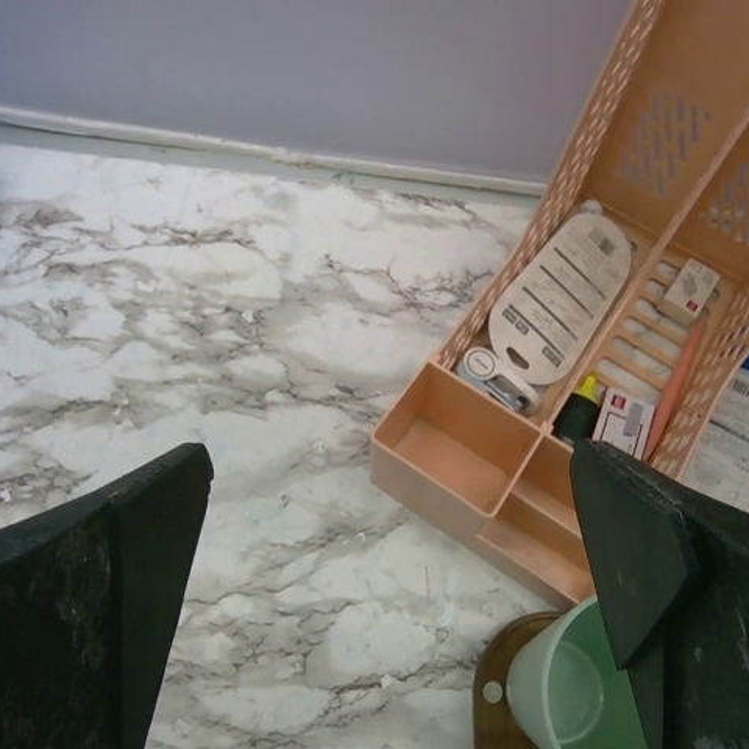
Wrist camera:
**Are my jaws positioned on the right of the peach latticed plastic organizer located at 729,85? Answer in JSON.**
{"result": false}

**As the image shows it, is the peach latticed plastic organizer located at 729,85 left or right of the smooth mint green plastic cup located at 568,695? Answer in JSON.**
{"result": "right"}

**Moving 200 millimetres along the pointing direction, do the gripper's fingertips overshoot the peach latticed plastic organizer located at 729,85? Answer in JSON.**
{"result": false}

**Using the smooth mint green plastic cup located at 568,695 as the anchor, which vertical direction in the image is the peach latticed plastic organizer located at 729,85? Answer up or down. Answer in JSON.**
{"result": "up"}

